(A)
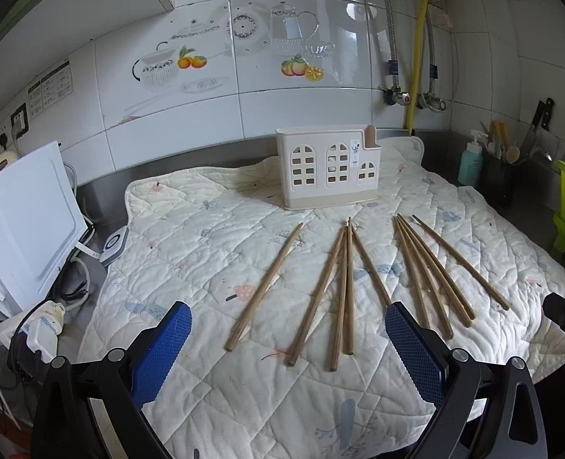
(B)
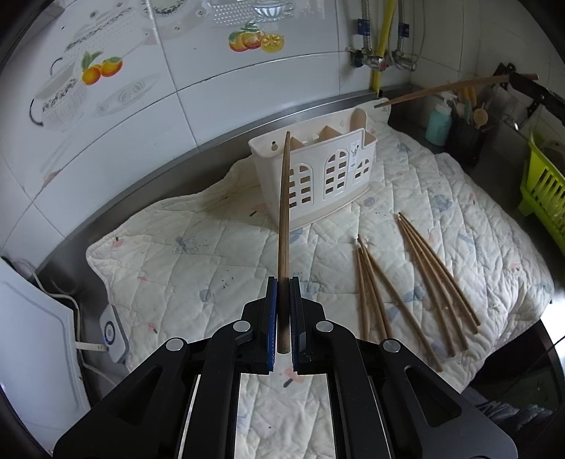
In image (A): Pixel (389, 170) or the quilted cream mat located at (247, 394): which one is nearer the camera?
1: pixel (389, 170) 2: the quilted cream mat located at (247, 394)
2
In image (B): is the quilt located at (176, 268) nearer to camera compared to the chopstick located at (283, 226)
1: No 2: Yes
1
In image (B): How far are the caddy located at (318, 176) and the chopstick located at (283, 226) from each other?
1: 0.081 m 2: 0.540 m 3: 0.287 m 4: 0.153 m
4
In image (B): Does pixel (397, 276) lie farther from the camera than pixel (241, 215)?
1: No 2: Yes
1
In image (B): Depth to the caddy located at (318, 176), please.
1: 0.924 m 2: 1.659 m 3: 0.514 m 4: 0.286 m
4
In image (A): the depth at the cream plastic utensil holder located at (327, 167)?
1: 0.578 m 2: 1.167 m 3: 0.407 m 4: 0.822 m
3
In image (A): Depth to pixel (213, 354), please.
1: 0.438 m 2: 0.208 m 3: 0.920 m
2
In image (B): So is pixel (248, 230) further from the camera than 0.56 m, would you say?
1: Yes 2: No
2
